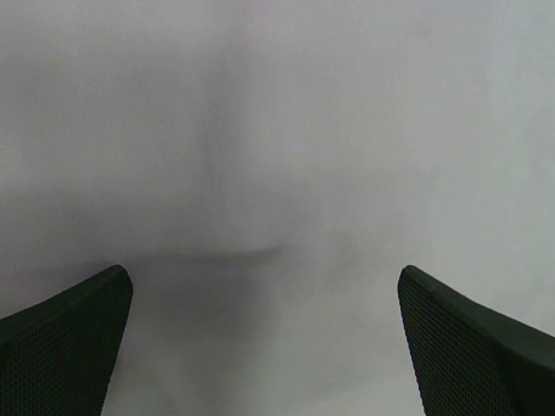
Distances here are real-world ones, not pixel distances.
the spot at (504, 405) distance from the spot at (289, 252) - 10.3 cm.
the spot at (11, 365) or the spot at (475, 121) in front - The spot at (11, 365).
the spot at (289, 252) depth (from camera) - 17.4 cm.
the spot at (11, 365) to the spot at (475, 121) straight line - 18.9 cm.
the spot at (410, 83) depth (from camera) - 18.7 cm.
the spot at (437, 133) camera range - 19.5 cm.
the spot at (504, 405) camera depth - 7.8 cm.
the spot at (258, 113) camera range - 16.2 cm.
